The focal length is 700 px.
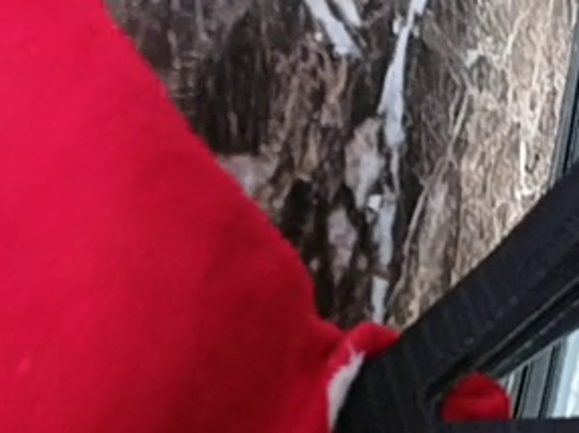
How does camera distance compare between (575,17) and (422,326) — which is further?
(575,17)

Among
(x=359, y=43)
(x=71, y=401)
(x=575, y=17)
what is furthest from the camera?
(x=575, y=17)

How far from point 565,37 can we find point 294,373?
0.170 m

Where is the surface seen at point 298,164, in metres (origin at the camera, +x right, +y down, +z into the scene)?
(0.001, -0.007, 0.095)

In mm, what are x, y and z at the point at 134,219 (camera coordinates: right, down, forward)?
(-15, 0, 65)

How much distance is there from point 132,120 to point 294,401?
0.141 feet

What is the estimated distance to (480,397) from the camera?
0.304ft

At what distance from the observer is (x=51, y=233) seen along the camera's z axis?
0.058 meters

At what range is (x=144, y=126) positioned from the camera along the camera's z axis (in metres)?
0.066

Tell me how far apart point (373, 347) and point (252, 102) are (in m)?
0.041

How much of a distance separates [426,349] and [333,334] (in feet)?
0.044

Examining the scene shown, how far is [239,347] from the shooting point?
0.256ft

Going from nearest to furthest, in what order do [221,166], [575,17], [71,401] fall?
[71,401] → [221,166] → [575,17]

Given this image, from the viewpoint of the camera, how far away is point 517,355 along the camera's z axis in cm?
10.1

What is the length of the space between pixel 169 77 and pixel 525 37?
12.9 cm

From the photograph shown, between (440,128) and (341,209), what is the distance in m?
0.038

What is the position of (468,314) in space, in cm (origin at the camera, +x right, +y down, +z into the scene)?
(2.5, 1.3, 9.4)

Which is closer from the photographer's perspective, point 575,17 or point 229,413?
point 229,413

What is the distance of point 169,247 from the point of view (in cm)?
6.9

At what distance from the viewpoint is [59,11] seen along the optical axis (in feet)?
0.190

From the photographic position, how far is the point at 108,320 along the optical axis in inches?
2.45

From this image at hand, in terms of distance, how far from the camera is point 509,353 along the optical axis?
0.098 metres

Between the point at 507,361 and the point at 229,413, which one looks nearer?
the point at 229,413
